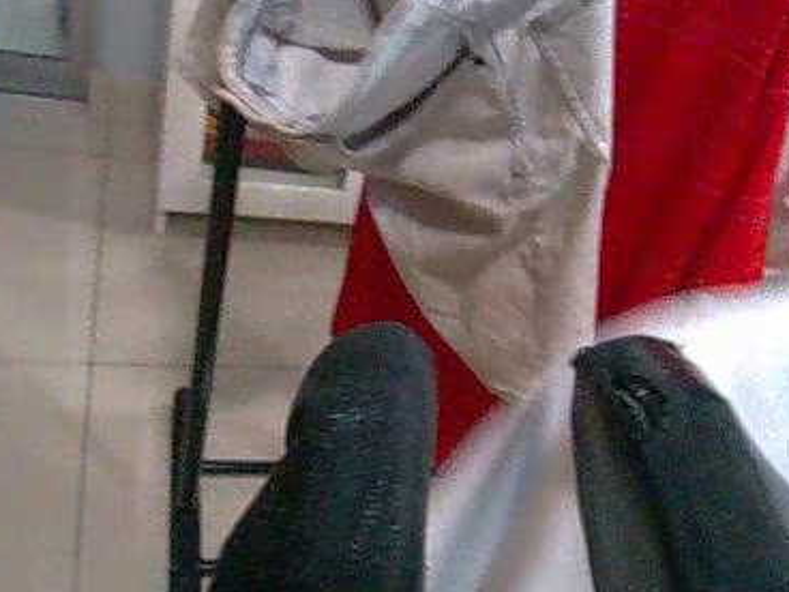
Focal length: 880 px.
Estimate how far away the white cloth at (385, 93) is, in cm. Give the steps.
Real size ≈ 27.3 cm
Endpoints: (215, 93), (609, 93)
Size in the image = 609 − 215 = 394 px
Distance from the camera = focal length × real size ÷ size in the image = 880 × 27.3 ÷ 394 = 61.0 cm
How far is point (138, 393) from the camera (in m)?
1.155
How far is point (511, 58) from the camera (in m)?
0.590
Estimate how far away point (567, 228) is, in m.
0.642
